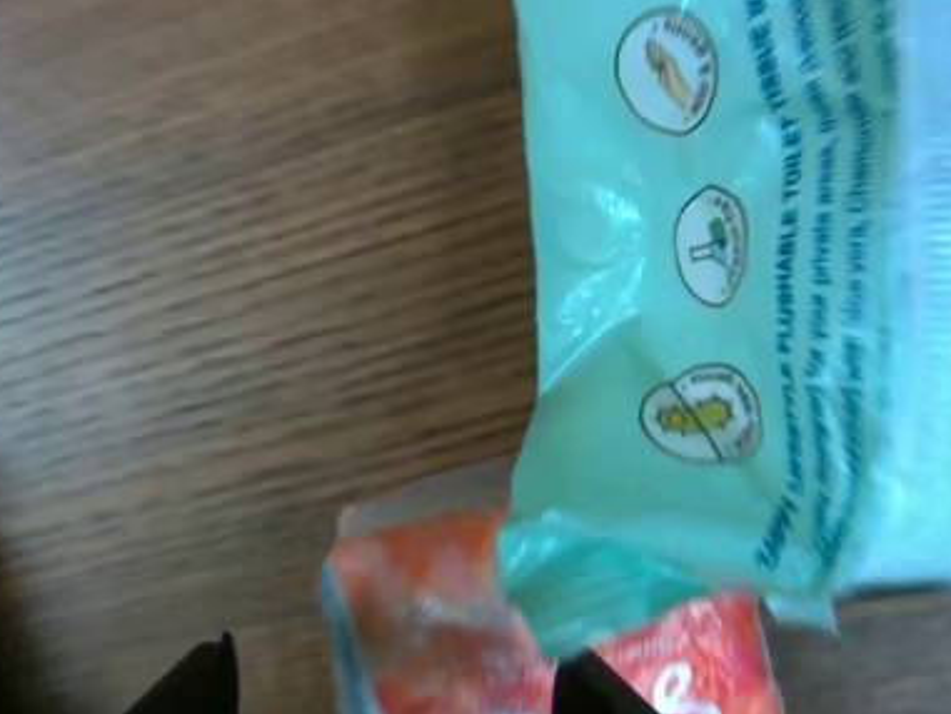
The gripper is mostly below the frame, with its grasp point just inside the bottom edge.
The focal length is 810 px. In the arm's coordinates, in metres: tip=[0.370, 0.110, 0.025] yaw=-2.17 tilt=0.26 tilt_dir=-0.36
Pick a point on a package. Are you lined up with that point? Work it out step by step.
Package: at (859, 126)
Going straight down, the gripper lands at: (399, 634)
Error right in the image ≈ 0.041 m
Error up in the image ≈ 0.061 m
Image right, in the arm's axes = (cos(yaw), sin(yaw)) = (cos(-2.17), sin(-2.17)) = (-0.564, -0.826)
Image up, in the arm's axes = (-sin(yaw), cos(yaw)) = (0.826, -0.564)
Move = error right · image right + error up · image up = 0.041 · (-0.564, -0.826) + 0.061 · (0.826, -0.564) = (0.027, -0.068) m
Target = tip + move = (0.370, 0.110) + (0.027, -0.068) = (0.397, 0.042) m
Length of the move = √(0.027² + (-0.068)²) = 0.073 m
Lined up (within 0.02 m)? 0.073 ≥ 0.02, so no
